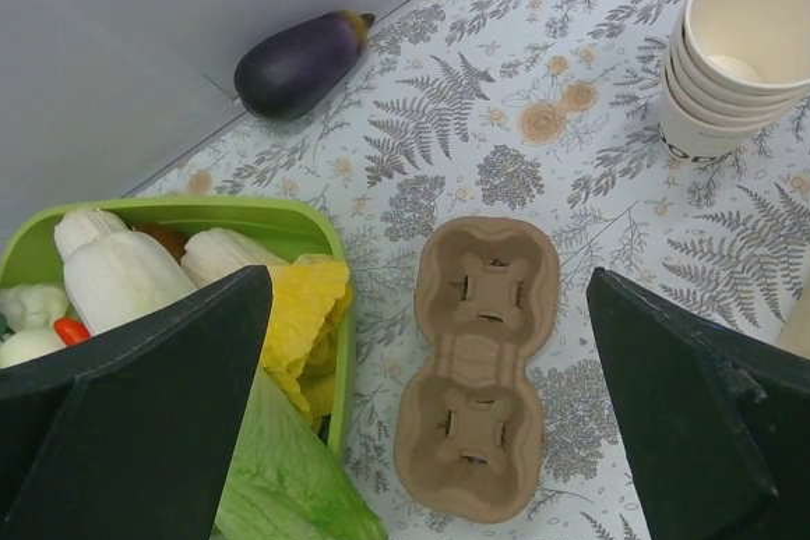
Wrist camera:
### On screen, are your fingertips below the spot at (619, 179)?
yes

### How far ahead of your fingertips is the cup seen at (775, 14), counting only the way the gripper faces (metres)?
approx. 0.223 m

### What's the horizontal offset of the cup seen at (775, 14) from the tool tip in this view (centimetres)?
20.6 cm right

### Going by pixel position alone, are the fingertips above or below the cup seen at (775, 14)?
below

